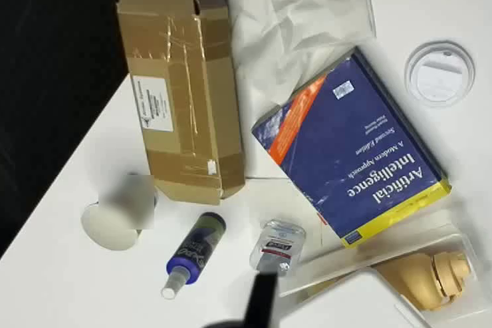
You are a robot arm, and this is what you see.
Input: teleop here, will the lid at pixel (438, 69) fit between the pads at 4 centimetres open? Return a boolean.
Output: False
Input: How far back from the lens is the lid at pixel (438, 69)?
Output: Around 65.5 centimetres.
